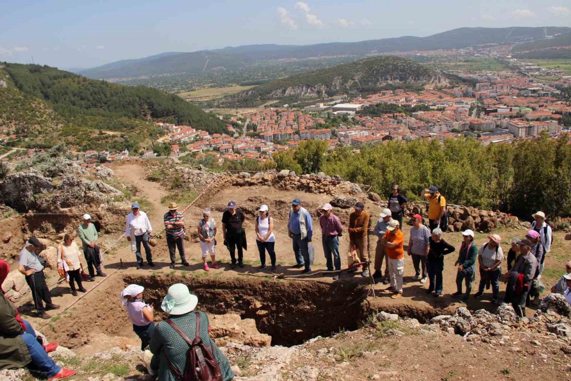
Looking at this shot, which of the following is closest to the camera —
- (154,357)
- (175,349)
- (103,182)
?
(175,349)

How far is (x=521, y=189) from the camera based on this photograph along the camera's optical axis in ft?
62.0

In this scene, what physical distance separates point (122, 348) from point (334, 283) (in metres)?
4.75

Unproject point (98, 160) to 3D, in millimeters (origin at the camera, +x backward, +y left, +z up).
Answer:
(-26078, 12863, 2059)

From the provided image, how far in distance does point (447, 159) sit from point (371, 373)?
19307 mm

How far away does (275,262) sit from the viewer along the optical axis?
9.30 m

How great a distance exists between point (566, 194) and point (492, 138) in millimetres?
59520

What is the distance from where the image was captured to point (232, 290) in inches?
370

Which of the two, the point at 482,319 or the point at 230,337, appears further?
the point at 230,337

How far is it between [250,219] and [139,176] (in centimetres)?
730

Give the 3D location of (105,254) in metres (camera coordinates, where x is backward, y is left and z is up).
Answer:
(-11.09, 5.26, -1.88)

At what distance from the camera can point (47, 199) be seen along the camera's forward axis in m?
13.9

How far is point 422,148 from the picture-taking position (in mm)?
25234

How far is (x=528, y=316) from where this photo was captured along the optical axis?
6.88 meters

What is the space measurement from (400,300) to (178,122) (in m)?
72.6

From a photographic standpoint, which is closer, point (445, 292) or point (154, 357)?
point (154, 357)

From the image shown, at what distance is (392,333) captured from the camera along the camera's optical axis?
655 centimetres

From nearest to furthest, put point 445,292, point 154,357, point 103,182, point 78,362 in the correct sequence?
1. point 154,357
2. point 78,362
3. point 445,292
4. point 103,182

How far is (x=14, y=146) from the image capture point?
130 ft

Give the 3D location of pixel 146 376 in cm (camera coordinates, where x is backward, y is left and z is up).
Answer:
(-544, 199, -267)

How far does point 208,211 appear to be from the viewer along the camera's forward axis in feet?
29.4

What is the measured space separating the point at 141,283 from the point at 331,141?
72.1m
